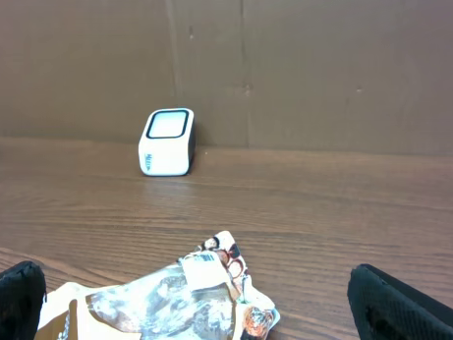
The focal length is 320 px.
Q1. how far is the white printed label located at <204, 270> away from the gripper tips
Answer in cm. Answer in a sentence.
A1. Measured from the fingertips, the white printed label located at <204, 270> is 22.6 centimetres away.

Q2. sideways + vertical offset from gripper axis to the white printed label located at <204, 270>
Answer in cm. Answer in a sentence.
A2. The alignment correction needed for the white printed label located at <204, 270> in gripper coordinates is 0.5 centimetres to the right and 15.3 centimetres down.

